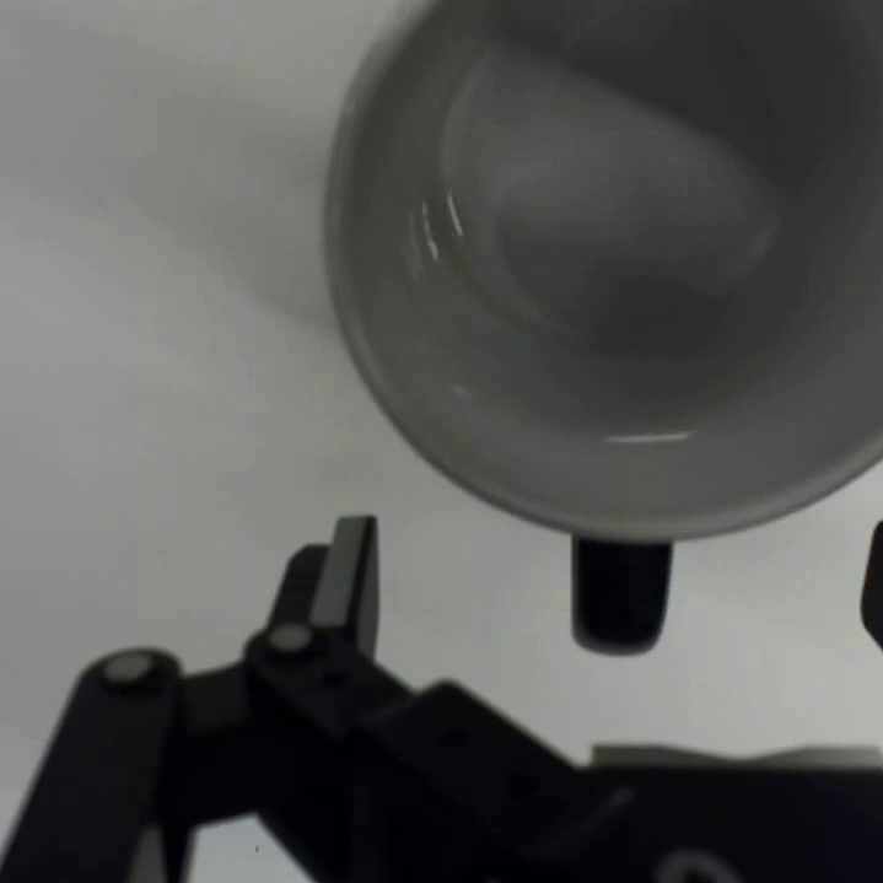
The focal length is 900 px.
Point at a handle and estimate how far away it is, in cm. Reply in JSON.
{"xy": [622, 602], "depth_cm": 16.8}
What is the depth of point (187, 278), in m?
0.225
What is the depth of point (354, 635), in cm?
12.2
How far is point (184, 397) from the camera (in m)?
0.237
